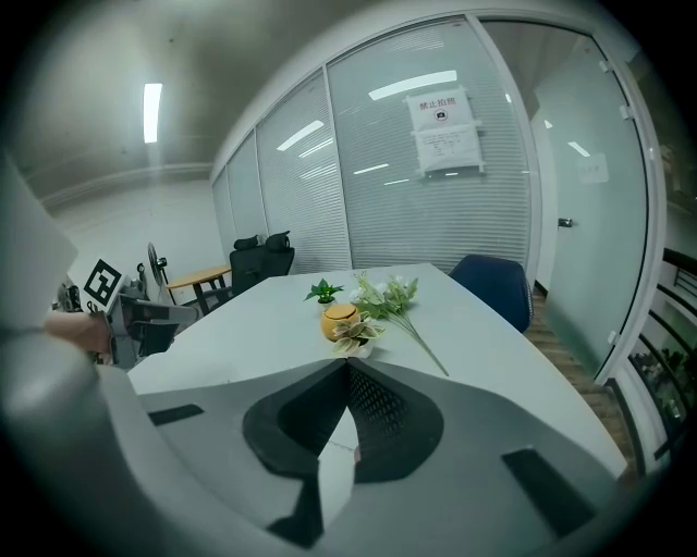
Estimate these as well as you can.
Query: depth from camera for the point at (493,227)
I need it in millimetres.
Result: 658mm
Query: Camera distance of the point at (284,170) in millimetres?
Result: 1339mm
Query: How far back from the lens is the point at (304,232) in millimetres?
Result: 1432mm
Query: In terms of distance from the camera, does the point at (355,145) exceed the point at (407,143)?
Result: yes
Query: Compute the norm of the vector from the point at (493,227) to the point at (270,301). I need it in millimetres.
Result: 1120mm
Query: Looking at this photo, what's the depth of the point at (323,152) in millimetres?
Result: 1056mm
